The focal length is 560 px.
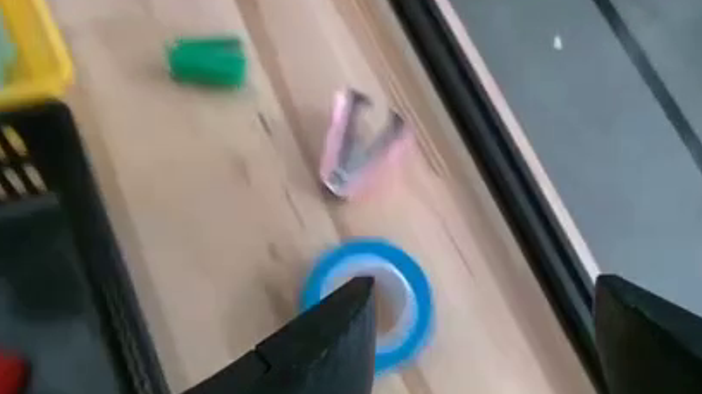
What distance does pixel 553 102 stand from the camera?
1576 millimetres

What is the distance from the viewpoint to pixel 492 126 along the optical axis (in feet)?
1.054

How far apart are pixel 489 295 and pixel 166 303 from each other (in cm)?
15.9

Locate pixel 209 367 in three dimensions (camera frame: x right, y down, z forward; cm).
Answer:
(-6.1, 7.5, 25.4)

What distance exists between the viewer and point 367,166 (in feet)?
0.972

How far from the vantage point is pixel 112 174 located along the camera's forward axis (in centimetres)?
28.2

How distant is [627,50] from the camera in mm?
1743

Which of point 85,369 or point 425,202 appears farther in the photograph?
point 425,202

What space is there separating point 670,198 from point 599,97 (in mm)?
375

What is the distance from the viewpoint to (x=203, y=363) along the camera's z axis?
254mm

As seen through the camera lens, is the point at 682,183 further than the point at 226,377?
Yes

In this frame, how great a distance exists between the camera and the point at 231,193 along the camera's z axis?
11.42 inches

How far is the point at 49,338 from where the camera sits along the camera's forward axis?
0.246 meters

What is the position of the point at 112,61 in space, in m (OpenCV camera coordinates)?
(-0.120, -0.070, 0.307)

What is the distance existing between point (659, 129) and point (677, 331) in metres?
1.813

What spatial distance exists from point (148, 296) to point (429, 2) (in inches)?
9.29

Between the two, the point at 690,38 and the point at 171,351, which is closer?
the point at 171,351
